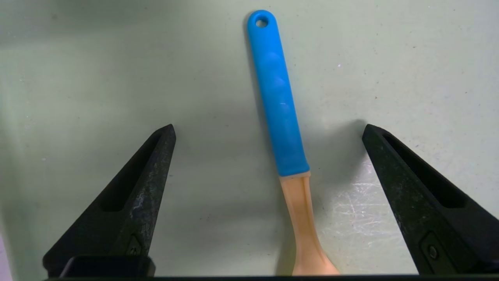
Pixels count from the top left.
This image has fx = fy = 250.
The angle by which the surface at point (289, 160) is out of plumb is 85 degrees.
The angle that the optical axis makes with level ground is 82 degrees.
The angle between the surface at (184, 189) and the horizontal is 0 degrees.
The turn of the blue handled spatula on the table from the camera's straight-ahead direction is 17 degrees.
